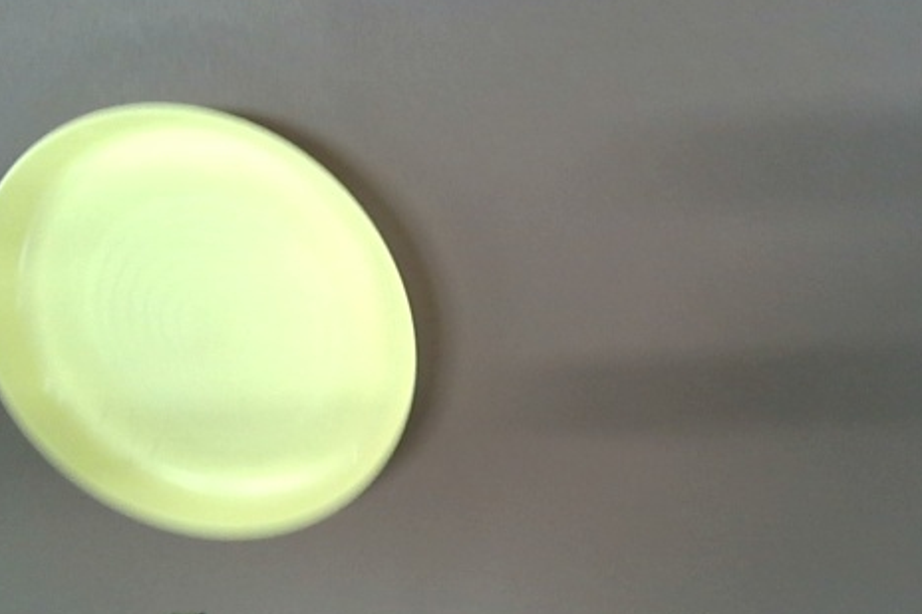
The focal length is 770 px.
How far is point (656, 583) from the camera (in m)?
0.363
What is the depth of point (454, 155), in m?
0.300
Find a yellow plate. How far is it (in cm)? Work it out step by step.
Position in the image: (187, 301)
Edges: (25, 153), (363, 490)
Size in pixels = sqrt((363 - 25)**2 + (490 - 153)**2) = 477 px
Actual size ~ 19.1 cm
Depth = focal length * actual size / size in pixels = 770 * 19.1 / 477 = 30.8 cm
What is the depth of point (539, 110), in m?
0.291
